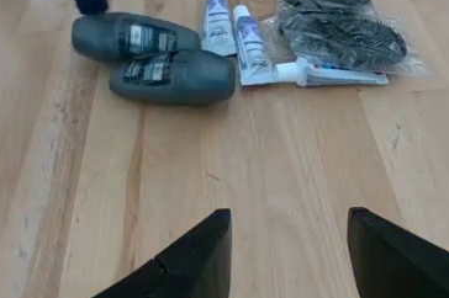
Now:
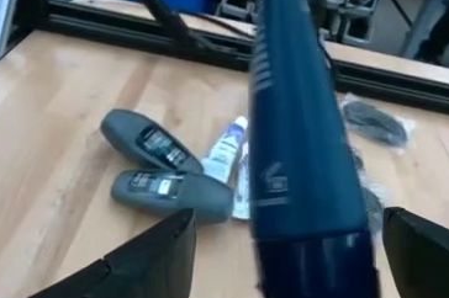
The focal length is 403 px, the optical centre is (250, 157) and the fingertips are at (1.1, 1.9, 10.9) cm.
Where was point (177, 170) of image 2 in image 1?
[169, 52]
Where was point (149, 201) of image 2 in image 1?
[149, 90]
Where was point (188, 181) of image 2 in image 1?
[182, 61]
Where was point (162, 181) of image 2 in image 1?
[154, 66]
